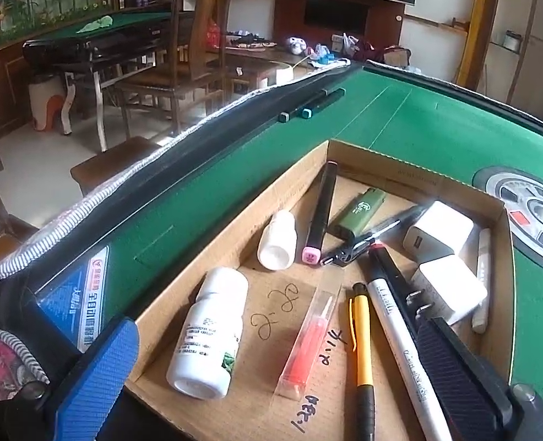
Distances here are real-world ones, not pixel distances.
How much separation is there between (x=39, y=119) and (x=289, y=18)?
2.156m

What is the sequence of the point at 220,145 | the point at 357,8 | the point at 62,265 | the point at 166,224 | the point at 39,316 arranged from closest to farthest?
the point at 39,316, the point at 62,265, the point at 166,224, the point at 220,145, the point at 357,8

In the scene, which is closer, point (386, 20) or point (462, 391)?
point (462, 391)

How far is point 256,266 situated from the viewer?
255 millimetres

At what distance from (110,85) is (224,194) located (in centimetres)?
179.1

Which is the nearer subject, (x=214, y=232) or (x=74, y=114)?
(x=214, y=232)

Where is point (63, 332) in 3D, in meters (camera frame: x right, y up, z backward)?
(-0.147, -0.079, -0.196)

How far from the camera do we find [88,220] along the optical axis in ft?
0.900

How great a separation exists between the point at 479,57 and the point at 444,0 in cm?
48.3

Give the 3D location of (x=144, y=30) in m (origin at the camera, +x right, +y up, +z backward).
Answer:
(-0.677, 1.001, -1.495)

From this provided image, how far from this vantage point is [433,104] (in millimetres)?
604

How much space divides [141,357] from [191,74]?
57.50 inches

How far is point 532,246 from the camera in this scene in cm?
29.1

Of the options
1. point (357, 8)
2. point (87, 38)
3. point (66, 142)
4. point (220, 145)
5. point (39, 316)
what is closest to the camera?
point (39, 316)

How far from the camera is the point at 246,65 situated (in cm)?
173.7

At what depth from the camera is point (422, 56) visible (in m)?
2.146

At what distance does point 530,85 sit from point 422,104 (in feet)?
6.422

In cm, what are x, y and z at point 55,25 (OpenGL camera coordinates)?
(-189.0, 169.6, -214.4)

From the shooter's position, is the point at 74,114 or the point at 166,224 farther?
the point at 74,114

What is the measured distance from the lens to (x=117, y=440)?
144mm

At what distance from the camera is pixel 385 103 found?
564 millimetres

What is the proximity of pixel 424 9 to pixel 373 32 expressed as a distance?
45.5cm

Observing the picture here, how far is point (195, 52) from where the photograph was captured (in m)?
1.348
